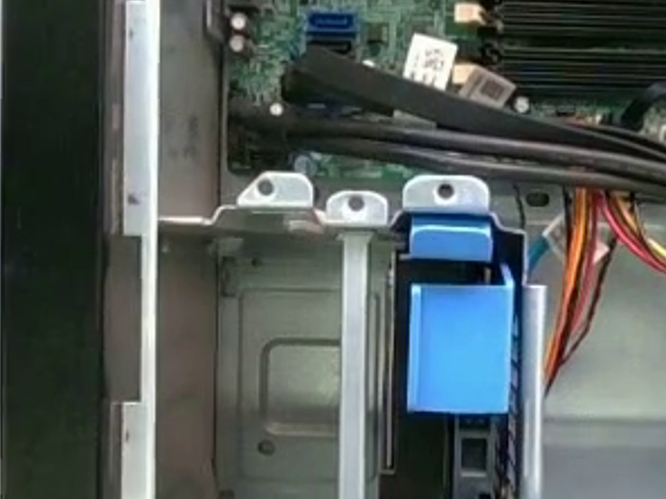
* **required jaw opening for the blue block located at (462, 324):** 2.0 centimeters
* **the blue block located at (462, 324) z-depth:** 18.0 centimeters
